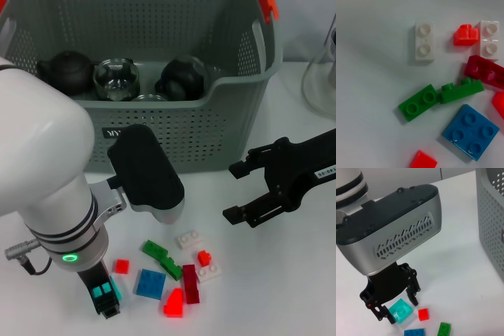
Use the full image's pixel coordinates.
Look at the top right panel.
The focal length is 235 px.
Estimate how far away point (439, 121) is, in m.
0.19
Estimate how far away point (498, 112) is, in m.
0.19
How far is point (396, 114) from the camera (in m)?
0.19
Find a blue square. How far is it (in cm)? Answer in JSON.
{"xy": [470, 132], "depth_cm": 17.8}
